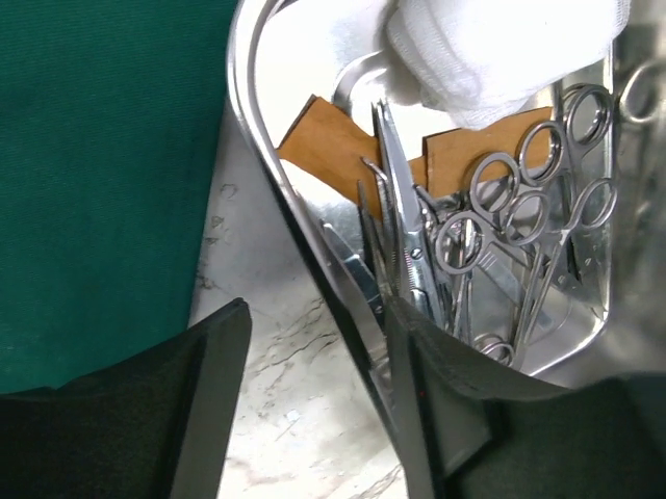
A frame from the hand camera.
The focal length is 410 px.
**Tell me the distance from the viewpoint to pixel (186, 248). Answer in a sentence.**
The depth is 14.2cm.

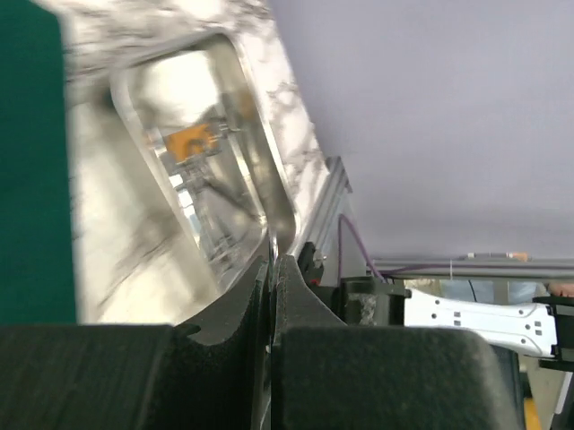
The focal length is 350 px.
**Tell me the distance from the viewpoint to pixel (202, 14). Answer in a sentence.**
The depth is 35.4cm.

